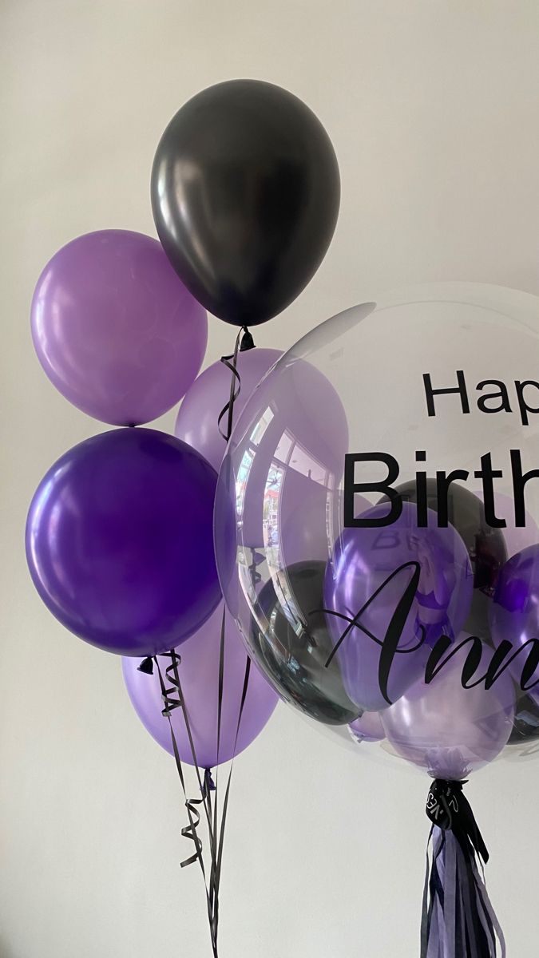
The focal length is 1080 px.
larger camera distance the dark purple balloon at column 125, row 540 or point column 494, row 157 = point column 494, row 157
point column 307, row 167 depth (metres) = 1.41
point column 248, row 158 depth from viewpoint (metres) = 1.38
